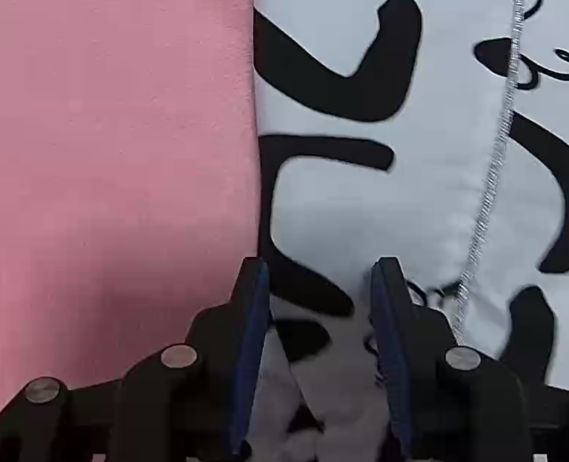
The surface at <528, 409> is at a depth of 7.1 cm.
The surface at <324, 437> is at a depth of 13.5 cm.
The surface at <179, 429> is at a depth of 7.2 cm.
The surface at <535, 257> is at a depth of 12.6 cm.
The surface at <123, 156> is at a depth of 15.5 cm.
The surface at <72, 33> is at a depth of 16.2 cm.
